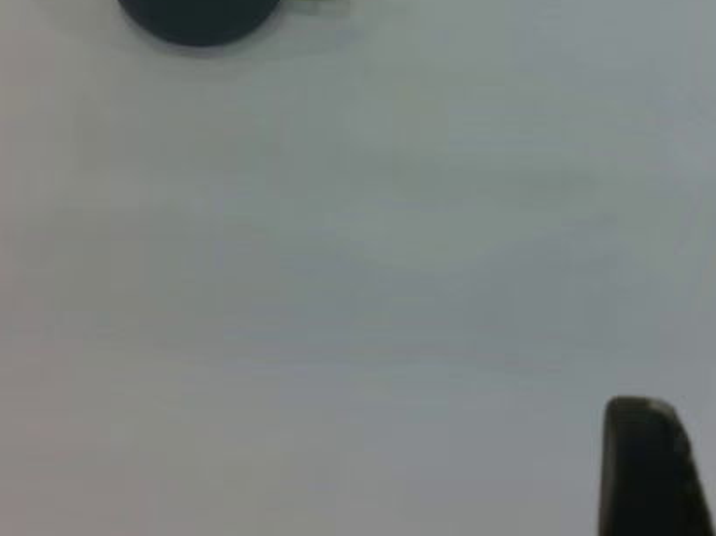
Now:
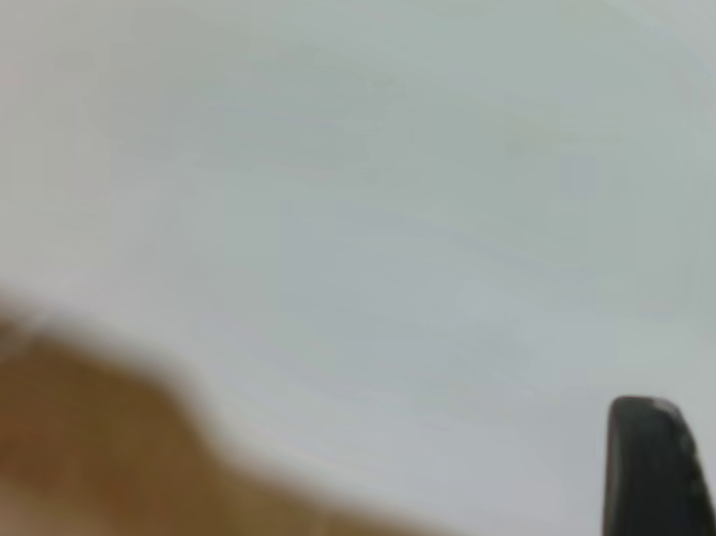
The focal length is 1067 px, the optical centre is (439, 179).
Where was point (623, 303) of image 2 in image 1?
[446, 380]
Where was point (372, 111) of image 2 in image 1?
[166, 245]
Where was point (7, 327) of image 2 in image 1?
out of view
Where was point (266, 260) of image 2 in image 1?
[79, 419]
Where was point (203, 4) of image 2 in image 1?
out of view
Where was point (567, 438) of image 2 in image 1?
[416, 527]
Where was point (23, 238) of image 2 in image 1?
out of view
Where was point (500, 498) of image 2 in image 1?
out of view
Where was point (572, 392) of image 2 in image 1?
[413, 480]
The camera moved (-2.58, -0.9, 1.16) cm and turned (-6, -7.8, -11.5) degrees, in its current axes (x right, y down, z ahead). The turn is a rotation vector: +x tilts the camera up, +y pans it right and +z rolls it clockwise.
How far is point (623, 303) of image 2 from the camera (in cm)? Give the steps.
Match in image 1: (446, 380)
Lens distortion: small
Corrected for the turn = (446, 380) rotated by (6, 7.8, 11.5) degrees = (561, 280)
Parallax in x = 561 − 623 = -62 px
Pixels from centre = 561 − 439 = 122 px
Depth = (focal length × move right − pixels from centre × move ahead) / parallax = (1067 × (-2.58) − 122 × 1.16) / (-62) = (-2752.86 − 141.52) / (-62) = -2894.38 / (-62) = 46.7 cm
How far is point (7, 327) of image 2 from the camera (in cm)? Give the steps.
Match in image 1: out of view, so can't triangulate
Depth by eye ≈ 46.0 cm
